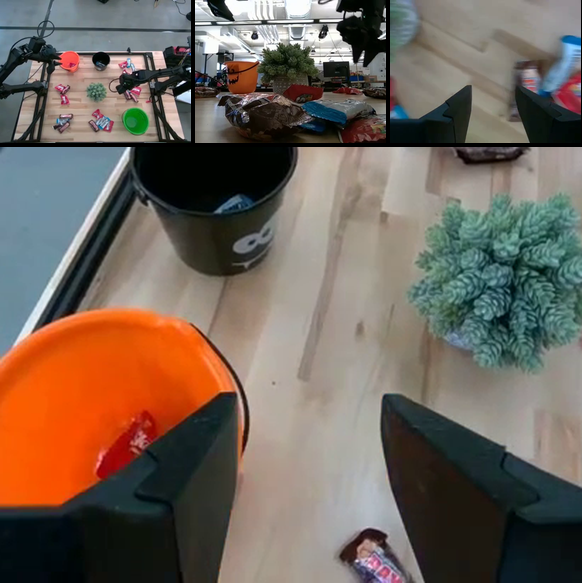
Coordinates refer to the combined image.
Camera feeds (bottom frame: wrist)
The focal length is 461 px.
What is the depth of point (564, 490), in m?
0.063
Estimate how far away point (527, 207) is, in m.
0.356
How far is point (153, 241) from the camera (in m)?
0.497
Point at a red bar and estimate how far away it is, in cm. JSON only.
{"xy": [125, 445], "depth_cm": 37.2}
